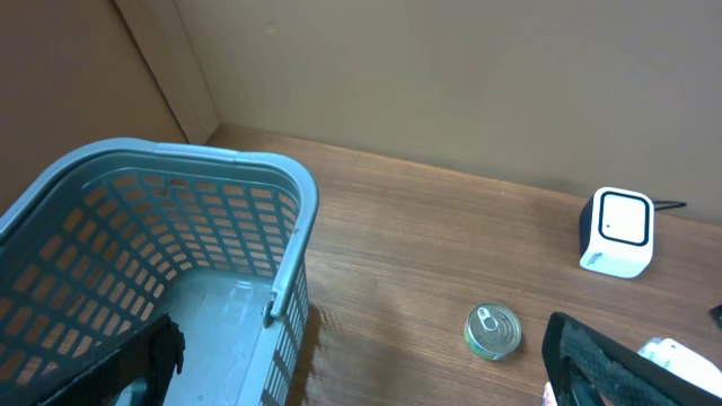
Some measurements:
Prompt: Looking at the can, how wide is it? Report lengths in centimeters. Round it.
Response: 8

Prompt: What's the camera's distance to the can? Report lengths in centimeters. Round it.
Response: 52

